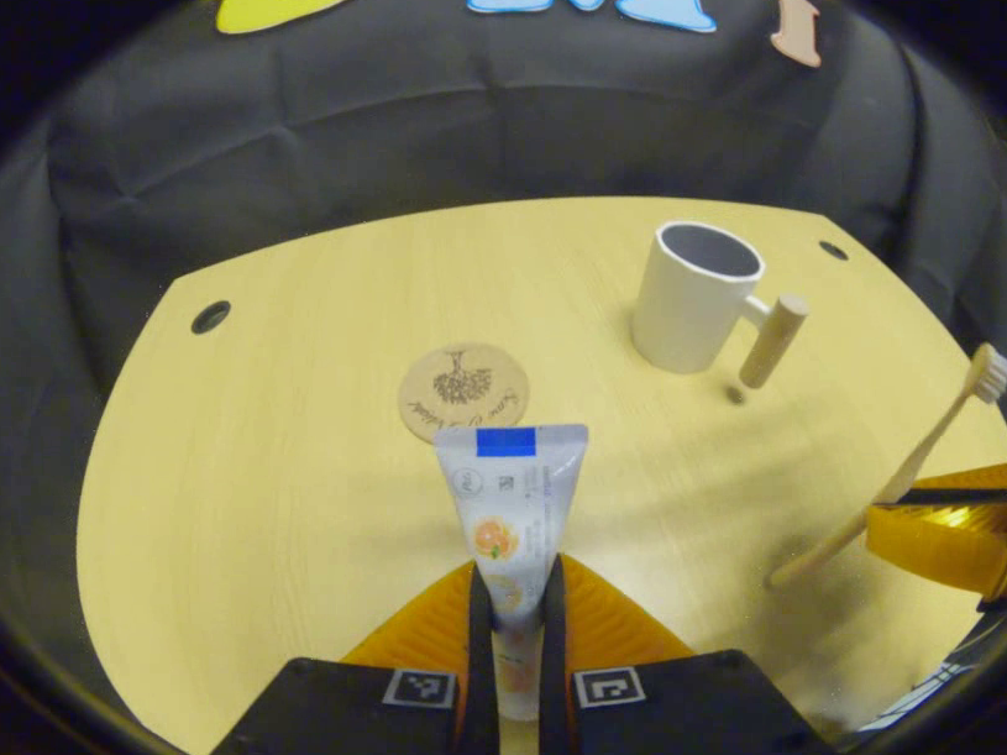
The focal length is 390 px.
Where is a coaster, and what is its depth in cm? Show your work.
Pixel: (463, 388)
Edge pixels: (397, 402), (526, 376)
Size in pixels = √((526 − 397)² + (402 − 376)²) = 132 px
Actual size ≈ 10.3 cm
Distance from the camera = focal length × actual size ÷ size in pixels = 390 × 10.3 ÷ 132 = 30.4 cm
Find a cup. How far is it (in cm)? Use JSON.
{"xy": [688, 265], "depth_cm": 22.6}
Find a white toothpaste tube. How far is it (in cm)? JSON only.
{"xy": [513, 465], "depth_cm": 10.7}
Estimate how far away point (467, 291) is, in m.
0.376
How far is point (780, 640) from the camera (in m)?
0.165
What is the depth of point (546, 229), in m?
0.445
